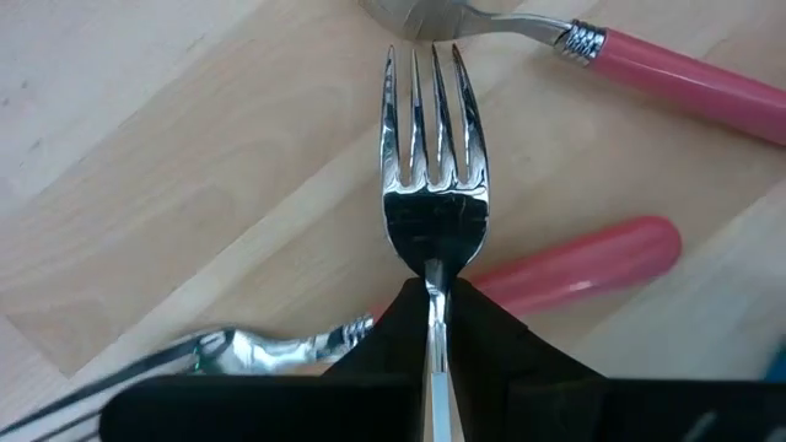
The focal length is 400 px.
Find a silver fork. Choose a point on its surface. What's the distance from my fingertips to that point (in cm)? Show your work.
Where the fingertips would meet: at (433, 294), depth ≈ 11.0 cm
Silver fork: at (435, 209), depth ≈ 9.9 cm
Forward = object depth - fingertip depth = 9.9 - 11.0 = -1.1 cm
Right of the fingertips ≈ 0.0 cm
Down from the fingertips ≈ -2.3 cm
Total distance = √(forward² + right² + down²) = √((-1.1)² + 0.0² + (-2.3)²) = 2.5 cm
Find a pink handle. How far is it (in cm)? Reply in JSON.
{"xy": [727, 97], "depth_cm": 11.1}
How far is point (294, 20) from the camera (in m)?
0.117
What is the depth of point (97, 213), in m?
0.120
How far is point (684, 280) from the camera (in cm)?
12.9
